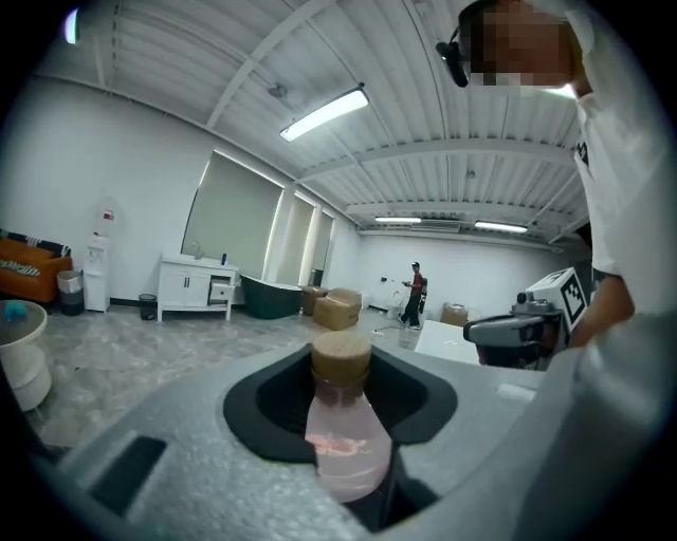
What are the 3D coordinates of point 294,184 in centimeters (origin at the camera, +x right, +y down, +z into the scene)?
(-96.7, -178.9, 324.6)

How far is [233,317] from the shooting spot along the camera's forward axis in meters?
2.191

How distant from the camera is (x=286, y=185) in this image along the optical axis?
3.127m

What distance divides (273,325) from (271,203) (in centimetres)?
235.6

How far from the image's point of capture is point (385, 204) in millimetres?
3742

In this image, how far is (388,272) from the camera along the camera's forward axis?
16.405ft

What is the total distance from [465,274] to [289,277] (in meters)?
4.684

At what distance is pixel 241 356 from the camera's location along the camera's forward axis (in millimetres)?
1343

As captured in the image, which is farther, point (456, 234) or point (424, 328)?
point (456, 234)

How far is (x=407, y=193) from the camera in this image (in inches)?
123.45

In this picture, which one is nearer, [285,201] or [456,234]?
[285,201]

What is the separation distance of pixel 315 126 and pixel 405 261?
4.293 metres

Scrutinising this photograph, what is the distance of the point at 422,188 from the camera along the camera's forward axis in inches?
109.68

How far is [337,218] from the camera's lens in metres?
4.708

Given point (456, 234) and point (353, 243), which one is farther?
point (353, 243)

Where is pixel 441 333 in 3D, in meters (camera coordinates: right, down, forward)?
(1.131, 0.752, 1.492)

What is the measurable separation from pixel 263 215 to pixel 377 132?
8.034ft
